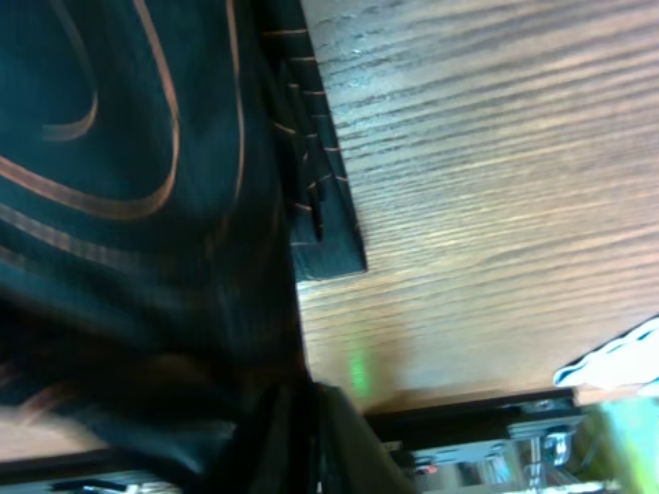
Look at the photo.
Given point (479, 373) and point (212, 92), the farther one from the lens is point (479, 373).
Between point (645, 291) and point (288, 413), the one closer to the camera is point (288, 413).
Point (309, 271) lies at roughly 161 millimetres from the camera.
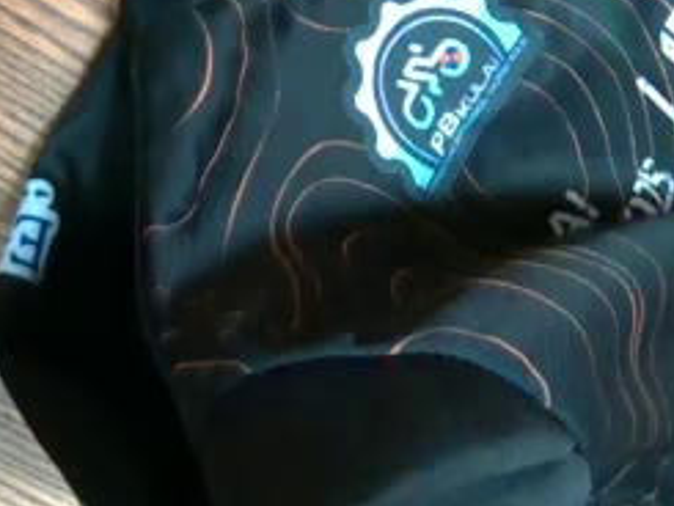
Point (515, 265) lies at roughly 238 millimetres from the camera.
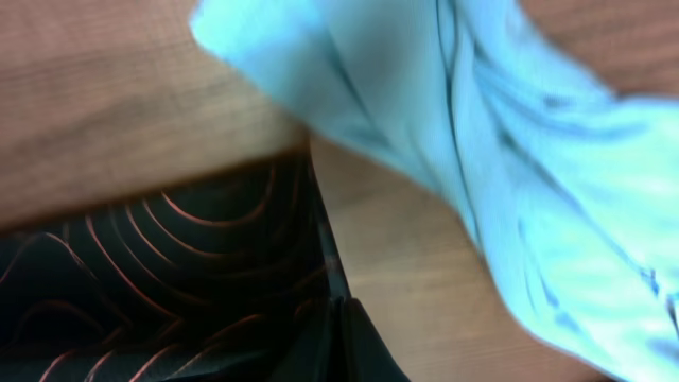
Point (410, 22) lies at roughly 131 millimetres from the camera.
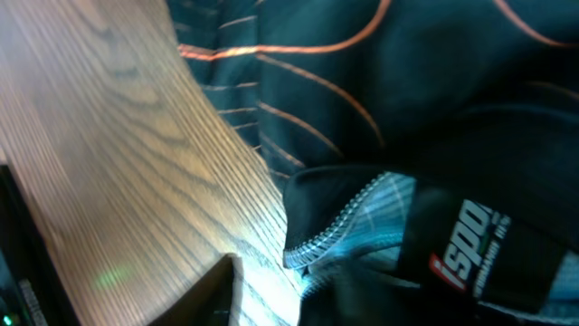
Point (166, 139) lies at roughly 174 millimetres from the camera.
